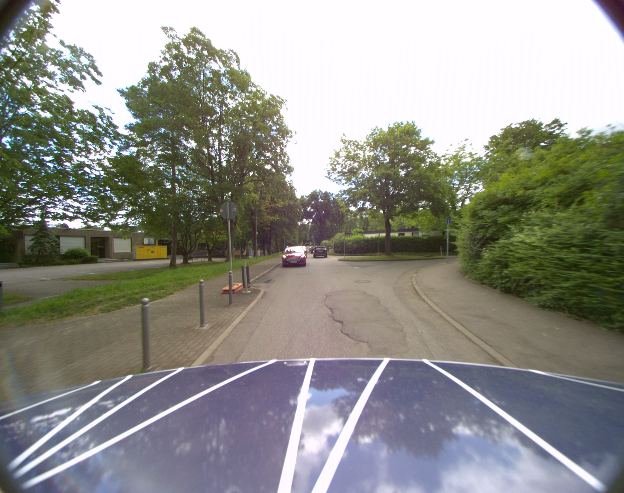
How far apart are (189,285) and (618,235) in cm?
1116

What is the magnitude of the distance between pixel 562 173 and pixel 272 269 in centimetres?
1381

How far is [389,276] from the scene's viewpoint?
459 inches

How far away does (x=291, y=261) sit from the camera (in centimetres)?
1645

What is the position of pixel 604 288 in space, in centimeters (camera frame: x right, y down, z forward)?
(449, 60, 337)

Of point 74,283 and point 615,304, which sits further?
point 74,283

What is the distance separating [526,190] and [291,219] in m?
29.7

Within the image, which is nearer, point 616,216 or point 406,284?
point 616,216

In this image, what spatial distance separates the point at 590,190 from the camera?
3.85 m

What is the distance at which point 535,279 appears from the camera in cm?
473

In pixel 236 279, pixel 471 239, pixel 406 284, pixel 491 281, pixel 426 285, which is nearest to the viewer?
pixel 491 281

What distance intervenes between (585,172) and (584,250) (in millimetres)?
2745

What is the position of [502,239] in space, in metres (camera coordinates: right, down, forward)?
(5.42, -0.27, 6.26)

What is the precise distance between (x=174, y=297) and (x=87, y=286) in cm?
1027

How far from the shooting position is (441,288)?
7609 mm

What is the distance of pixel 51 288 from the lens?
12.1 meters

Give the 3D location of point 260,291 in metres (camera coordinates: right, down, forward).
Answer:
(-2.01, 1.64, 8.37)

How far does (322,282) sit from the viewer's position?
10.6m

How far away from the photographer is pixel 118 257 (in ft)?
101

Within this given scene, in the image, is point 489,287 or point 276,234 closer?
point 489,287

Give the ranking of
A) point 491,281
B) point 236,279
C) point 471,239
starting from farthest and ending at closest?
point 236,279 → point 471,239 → point 491,281

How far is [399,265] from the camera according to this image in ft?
58.4

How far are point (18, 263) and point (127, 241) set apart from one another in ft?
33.9
